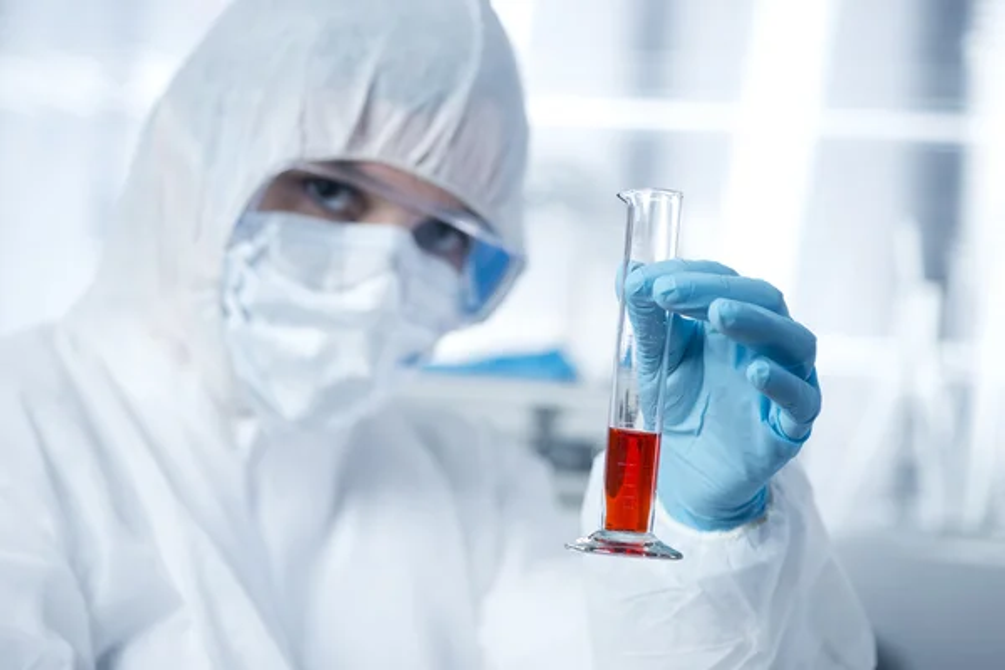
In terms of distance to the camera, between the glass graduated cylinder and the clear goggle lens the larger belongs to the clear goggle lens.
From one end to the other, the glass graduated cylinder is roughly 160 mm.
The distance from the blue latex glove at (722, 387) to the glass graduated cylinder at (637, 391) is 54 mm.
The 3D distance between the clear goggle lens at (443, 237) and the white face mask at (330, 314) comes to 105 mm.
